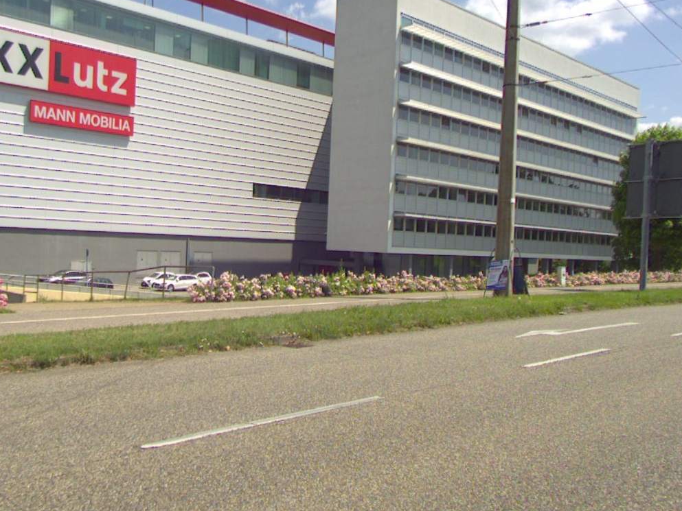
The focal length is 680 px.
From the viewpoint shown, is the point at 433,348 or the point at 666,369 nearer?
the point at 666,369

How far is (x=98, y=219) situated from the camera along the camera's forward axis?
6004cm

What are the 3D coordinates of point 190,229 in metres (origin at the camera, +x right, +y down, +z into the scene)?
(-15.27, -2.53, 68.11)

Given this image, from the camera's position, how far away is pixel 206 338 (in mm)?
9966

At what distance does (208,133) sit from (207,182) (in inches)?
194

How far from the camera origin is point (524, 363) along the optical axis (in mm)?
9763

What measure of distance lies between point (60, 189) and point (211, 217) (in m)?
17.3

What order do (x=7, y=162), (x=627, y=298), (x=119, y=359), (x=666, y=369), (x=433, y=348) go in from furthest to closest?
1. (x=7, y=162)
2. (x=627, y=298)
3. (x=433, y=348)
4. (x=666, y=369)
5. (x=119, y=359)

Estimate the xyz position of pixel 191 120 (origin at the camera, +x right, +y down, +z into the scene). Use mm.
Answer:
(-15052, -13257, 67762)

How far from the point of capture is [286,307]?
1514 cm

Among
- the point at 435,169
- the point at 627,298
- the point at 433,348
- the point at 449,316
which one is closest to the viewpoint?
the point at 433,348

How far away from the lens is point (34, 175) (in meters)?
55.0

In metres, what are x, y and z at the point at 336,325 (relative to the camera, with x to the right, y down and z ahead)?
(-0.10, 1.17, 12.06)

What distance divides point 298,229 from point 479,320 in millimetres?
65304

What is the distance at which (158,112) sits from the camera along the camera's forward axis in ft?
212

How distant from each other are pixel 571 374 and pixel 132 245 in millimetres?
58692

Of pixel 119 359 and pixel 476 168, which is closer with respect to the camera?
pixel 119 359

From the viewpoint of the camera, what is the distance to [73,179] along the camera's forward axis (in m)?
57.9

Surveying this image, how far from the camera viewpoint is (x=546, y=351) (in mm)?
11173

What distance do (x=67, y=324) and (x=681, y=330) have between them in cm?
1174

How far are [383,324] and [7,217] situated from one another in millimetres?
49514

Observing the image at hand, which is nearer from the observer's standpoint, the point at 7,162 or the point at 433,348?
the point at 433,348

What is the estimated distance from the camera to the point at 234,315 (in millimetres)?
13124
